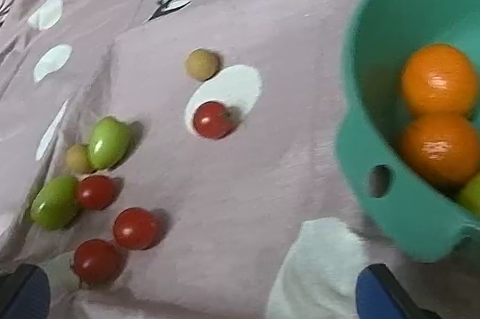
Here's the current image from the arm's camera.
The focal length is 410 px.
> Is the tomato at (136, 228) more than 2 cm wide, edge to edge?
Yes
> Pick the nearer of the tomato at (136, 228) and the orange at (439, 78).
The orange
> Any idea how far the tomato at (136, 228) is from the orange at (439, 78), in cm?
19.9 cm
